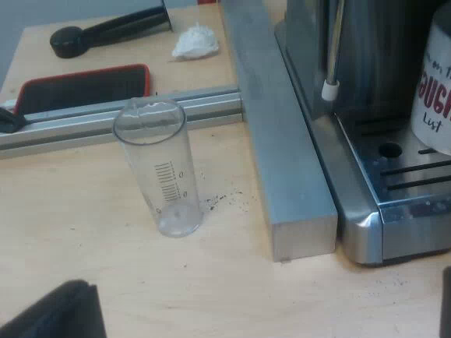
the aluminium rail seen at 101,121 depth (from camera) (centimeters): 47
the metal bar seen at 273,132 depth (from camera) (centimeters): 41
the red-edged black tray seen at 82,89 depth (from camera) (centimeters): 53
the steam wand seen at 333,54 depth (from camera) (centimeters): 37
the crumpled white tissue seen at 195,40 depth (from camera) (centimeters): 57
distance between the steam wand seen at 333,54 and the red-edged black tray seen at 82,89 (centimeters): 30
